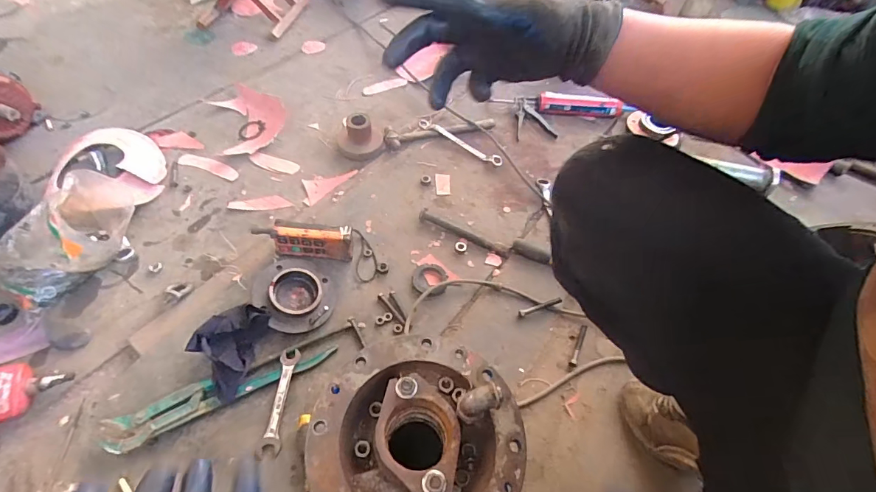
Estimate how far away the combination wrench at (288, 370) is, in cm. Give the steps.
Edge pixels: (294, 348), (266, 459)
Actual size across the line of sight ≈ 19.6 cm
Size in the image = √((294 - 266)² + (459 - 348)²) = 114 px
Focal length ≈ 430 px
Depth = focal length · actual size / size in the image = 430 · 19.6 / 114 = 73.9 cm
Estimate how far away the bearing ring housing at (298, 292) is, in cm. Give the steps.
Edge pixels: (250, 296), (336, 296)
Actual size across the line of sight ≈ 17.0 cm
Size in the image = 336 - 250 = 86 px
Depth = focal length · actual size / size in the image = 430 · 17.0 / 86 = 85.0 cm
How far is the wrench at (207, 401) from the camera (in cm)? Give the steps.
Edge pixels: (99, 444), (335, 346)
Actual size across the line of sight ≈ 44.3 cm
Size in the image = √((335 - 99)² + (444 - 346)²) = 256 px
Depth = focal length · actual size / size in the image = 430 · 44.3 / 256 = 74.4 cm
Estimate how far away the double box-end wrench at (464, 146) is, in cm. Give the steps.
Edge pixels: (418, 122), (502, 164)
Actual size across the line of sight ≈ 25.5 cm
Size in the image = √((502 - 418)² + (164 - 122)²) = 94 px
Depth = focal length · actual size / size in the image = 430 · 25.5 / 94 = 116.6 cm
